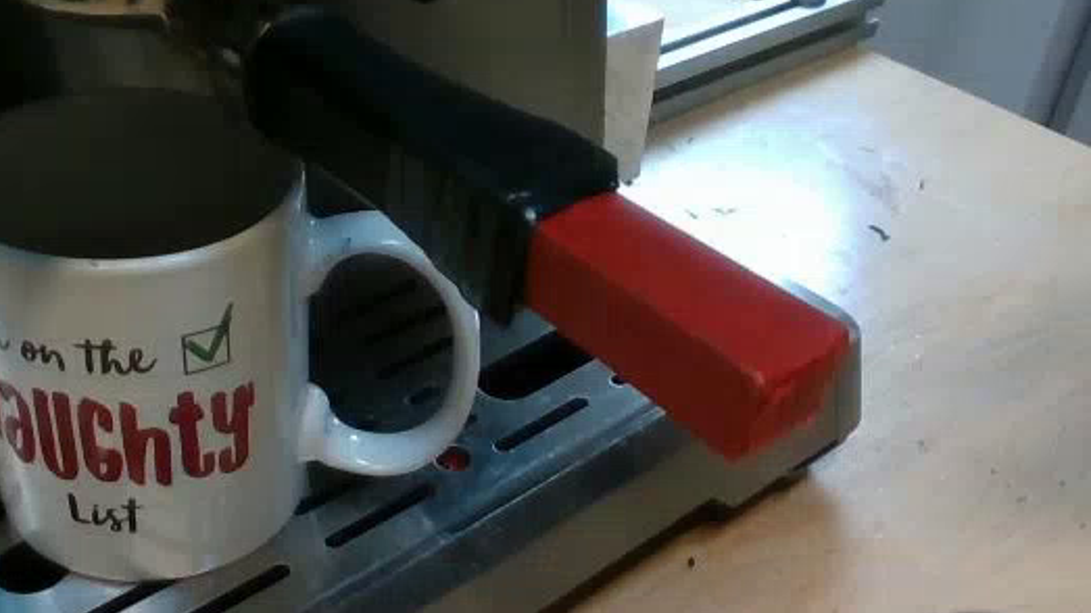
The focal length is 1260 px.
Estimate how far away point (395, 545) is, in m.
0.331
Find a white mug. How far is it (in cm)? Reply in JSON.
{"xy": [138, 257], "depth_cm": 26.7}
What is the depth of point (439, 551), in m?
0.332
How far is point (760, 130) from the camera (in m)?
0.642
